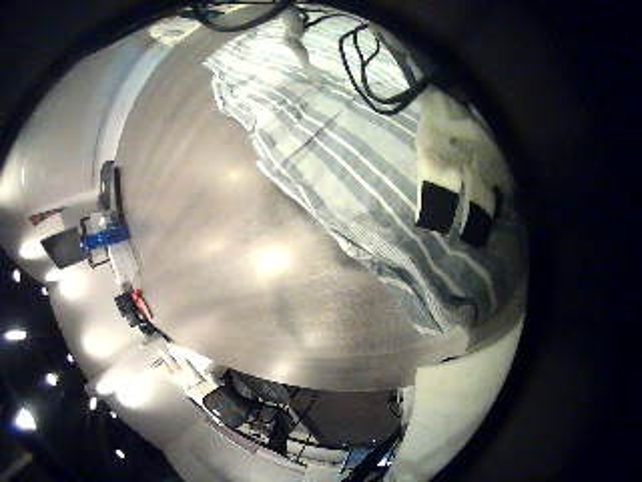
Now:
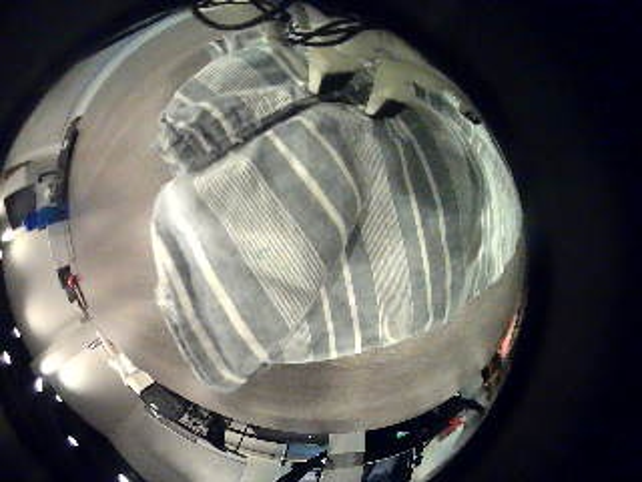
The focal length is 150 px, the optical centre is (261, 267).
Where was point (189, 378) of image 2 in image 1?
[260, 334]
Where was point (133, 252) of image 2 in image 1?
[213, 218]
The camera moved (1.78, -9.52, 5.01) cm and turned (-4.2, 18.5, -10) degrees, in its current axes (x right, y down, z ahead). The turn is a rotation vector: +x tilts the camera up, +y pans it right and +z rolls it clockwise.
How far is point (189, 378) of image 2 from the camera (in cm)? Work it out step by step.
Match in image 1: (260, 334)
Lens distortion: too large to triangulate
Depth: about 20.4 cm
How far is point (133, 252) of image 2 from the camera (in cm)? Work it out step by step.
Match in image 1: (213, 218)
Lens distortion: too large to triangulate
Depth: about 14.0 cm
